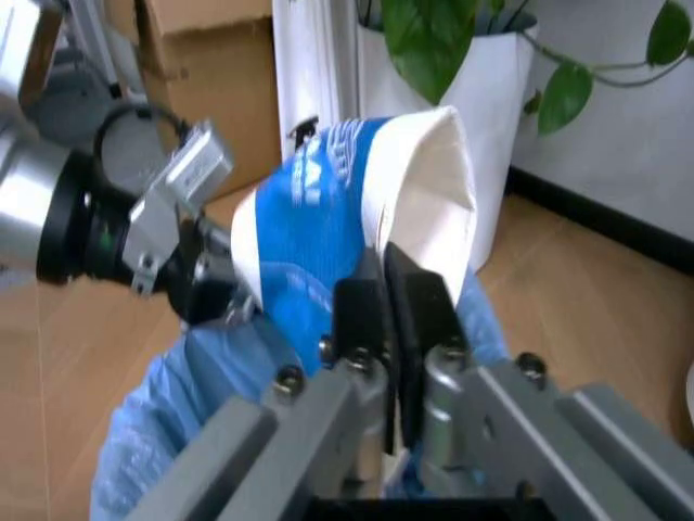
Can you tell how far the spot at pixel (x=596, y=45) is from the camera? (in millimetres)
Roughly 831 mm.

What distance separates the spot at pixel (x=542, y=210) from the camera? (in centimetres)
I'd say 102.5 cm.

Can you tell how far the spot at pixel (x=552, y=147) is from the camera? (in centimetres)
It's roughly 97.4 cm from the lens.

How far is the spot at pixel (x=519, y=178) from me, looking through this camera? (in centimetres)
I'd estimate 106.5 cm.

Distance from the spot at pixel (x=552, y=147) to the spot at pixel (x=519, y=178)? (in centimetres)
roughly 11.4 cm

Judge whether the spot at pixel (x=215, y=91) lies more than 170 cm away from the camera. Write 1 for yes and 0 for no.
0

